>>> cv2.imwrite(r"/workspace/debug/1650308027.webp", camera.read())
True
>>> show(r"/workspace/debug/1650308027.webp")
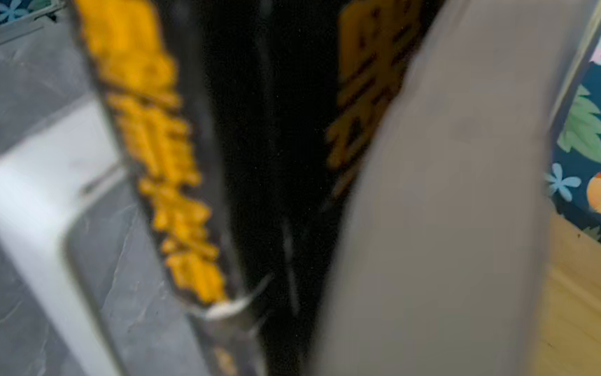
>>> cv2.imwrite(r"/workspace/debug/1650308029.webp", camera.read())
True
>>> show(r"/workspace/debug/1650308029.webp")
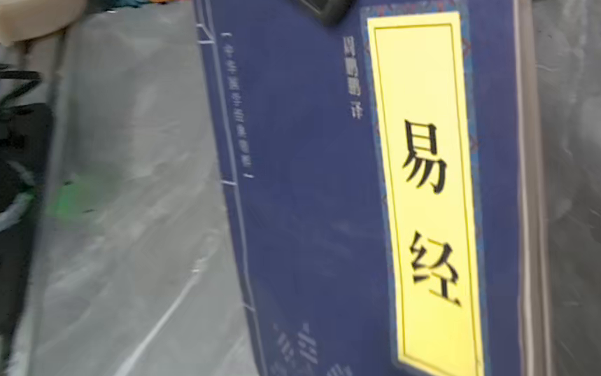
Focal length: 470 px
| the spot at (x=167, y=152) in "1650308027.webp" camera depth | 4.6 centimeters |
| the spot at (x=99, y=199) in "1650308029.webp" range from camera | 43.8 centimeters |
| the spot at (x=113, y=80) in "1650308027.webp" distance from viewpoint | 4.3 centimeters |
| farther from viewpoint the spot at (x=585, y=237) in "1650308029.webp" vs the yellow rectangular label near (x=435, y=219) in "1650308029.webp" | the spot at (x=585, y=237) in "1650308029.webp" |
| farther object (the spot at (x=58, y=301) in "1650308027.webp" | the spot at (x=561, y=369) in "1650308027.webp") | the spot at (x=561, y=369) in "1650308027.webp" |
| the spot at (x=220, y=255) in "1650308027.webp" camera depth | 5.4 centimeters |
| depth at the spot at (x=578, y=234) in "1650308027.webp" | 25.5 centimeters |
